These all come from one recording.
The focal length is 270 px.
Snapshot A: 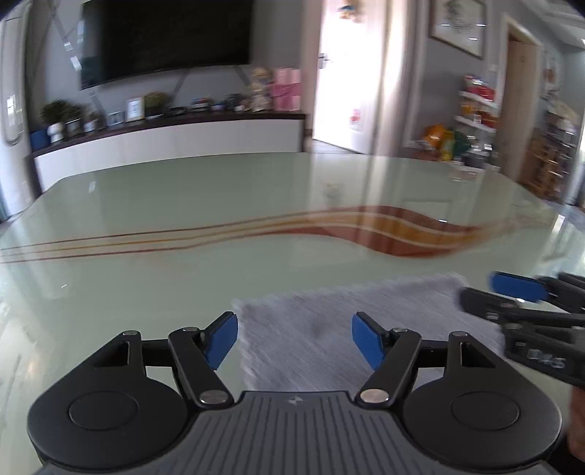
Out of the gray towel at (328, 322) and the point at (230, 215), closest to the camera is the gray towel at (328, 322).
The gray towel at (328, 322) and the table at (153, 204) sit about 302 millimeters from each other.
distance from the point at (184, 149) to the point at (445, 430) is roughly 1697 millimeters
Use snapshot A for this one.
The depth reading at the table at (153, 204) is 356 millimeters.
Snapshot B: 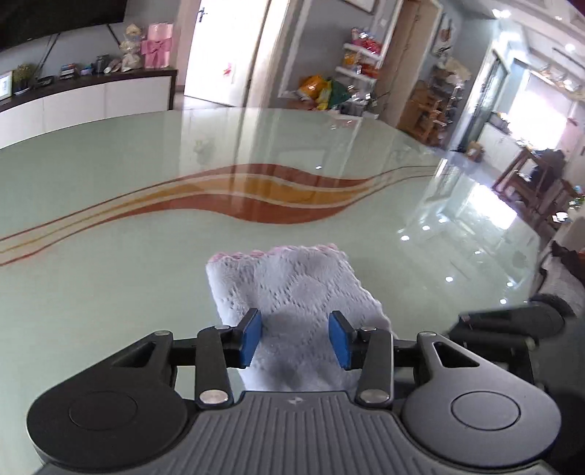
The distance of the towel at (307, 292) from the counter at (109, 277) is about 144 millimeters.
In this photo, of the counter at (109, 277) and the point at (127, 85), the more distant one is the point at (127, 85).
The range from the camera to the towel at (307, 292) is 166 millimeters.
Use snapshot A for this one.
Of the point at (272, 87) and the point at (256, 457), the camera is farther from the point at (272, 87).
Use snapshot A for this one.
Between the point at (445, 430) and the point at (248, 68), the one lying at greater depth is the point at (248, 68).
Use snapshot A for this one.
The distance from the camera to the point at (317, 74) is 2288 millimeters.
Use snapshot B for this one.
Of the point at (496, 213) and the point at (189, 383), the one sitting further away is the point at (496, 213).
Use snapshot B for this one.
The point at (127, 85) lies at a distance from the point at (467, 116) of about 4090 millimeters.
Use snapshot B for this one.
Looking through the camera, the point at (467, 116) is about 3028 millimeters away.
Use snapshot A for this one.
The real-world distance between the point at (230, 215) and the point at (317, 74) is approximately 2627 millimeters.
